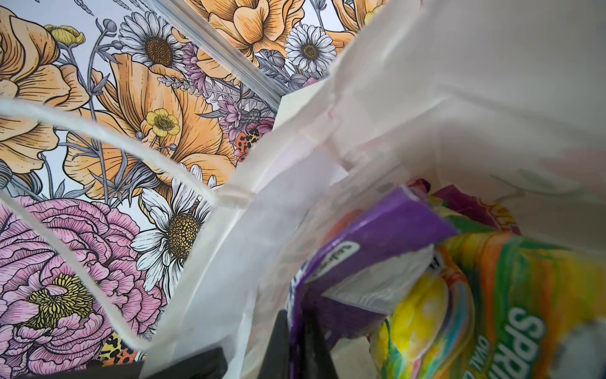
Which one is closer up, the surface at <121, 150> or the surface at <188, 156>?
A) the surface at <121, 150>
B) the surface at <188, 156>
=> A
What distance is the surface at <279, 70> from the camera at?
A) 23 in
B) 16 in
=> A
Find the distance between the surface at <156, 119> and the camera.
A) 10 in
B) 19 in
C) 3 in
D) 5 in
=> B
